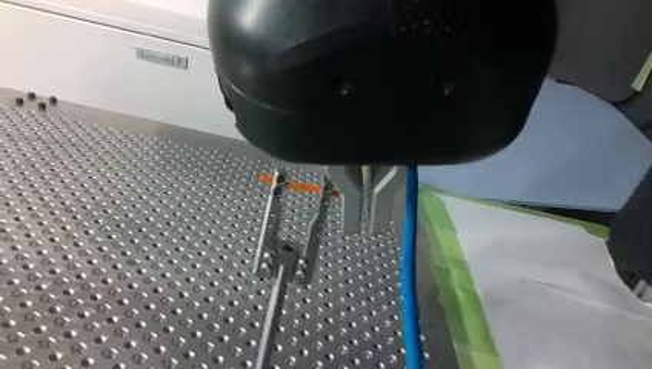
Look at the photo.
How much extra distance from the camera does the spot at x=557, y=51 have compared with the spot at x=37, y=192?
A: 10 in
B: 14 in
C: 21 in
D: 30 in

D

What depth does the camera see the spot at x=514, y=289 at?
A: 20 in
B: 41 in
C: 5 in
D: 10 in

A

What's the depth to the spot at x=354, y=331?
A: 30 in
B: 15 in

B

